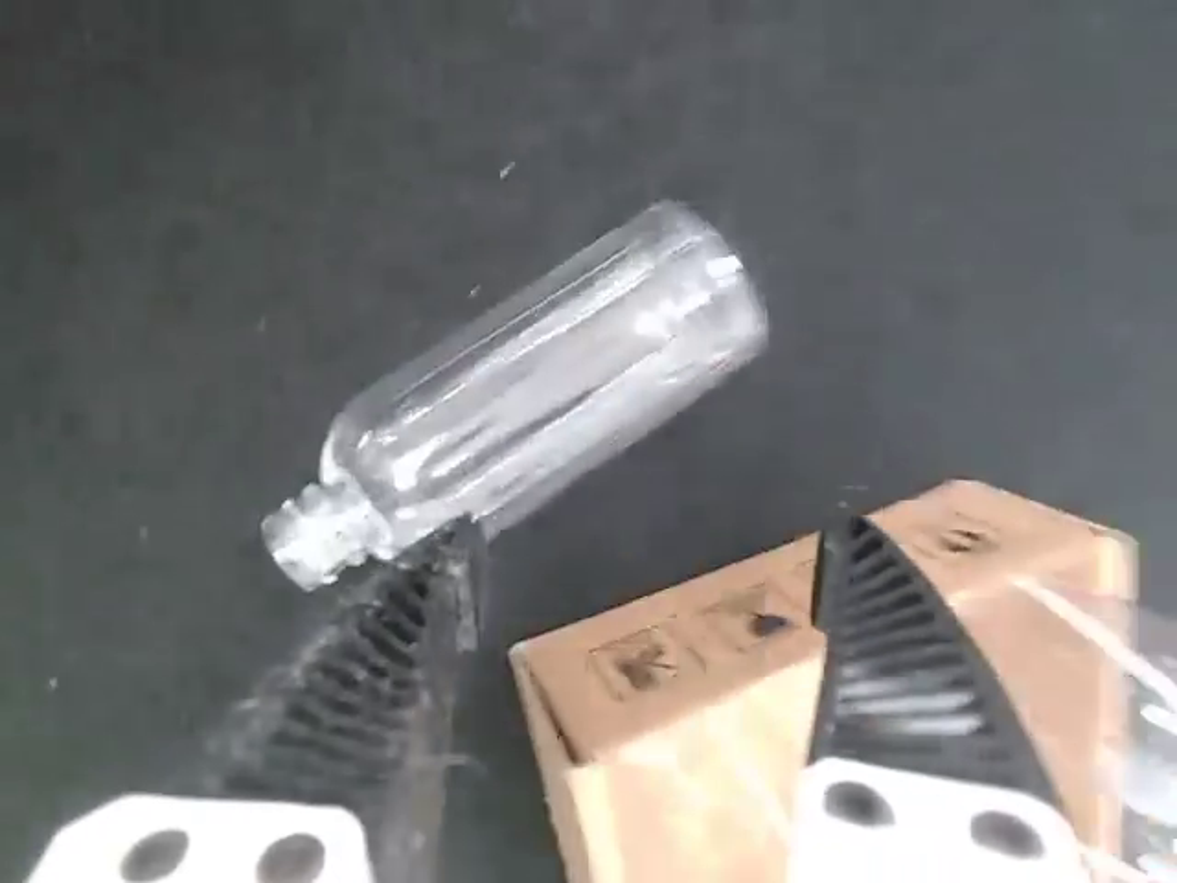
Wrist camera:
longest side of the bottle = 0.13 m
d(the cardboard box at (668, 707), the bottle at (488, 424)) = 0.07 m
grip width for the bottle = 0.05 m
